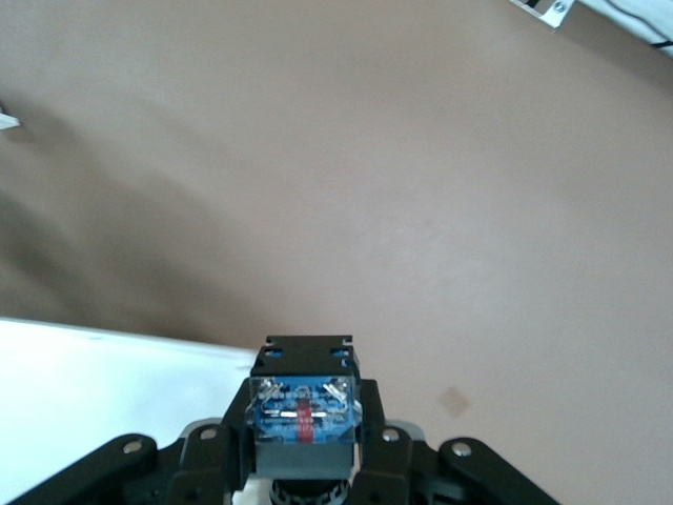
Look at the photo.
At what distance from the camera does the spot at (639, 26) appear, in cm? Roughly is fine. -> Around 46 cm
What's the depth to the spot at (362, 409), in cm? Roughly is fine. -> Around 13 cm
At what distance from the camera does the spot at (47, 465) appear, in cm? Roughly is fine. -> Around 23 cm
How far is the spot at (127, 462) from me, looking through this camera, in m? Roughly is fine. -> Around 0.10 m
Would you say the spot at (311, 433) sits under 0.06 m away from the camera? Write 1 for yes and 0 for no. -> 0
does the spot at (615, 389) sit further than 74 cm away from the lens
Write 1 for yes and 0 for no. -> 0
